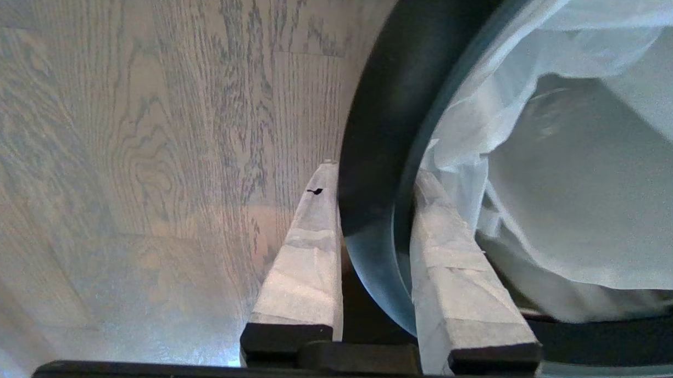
For the log: distance between the spot at (x=256, y=245) and the spot at (x=348, y=60) (cm)? No need to be exact.
about 33 centimetres
Depth to the spot at (x=160, y=295), please. Measure in cm. No need to be exact.
about 67 centimetres
Compared to the spot at (x=348, y=60), how much farther from the lens is the spot at (x=256, y=245) (cm)? No need to be exact.
about 16 centimetres
Work out which of the spot at (x=42, y=174) and the spot at (x=311, y=10) is closer to the camera.
the spot at (x=311, y=10)
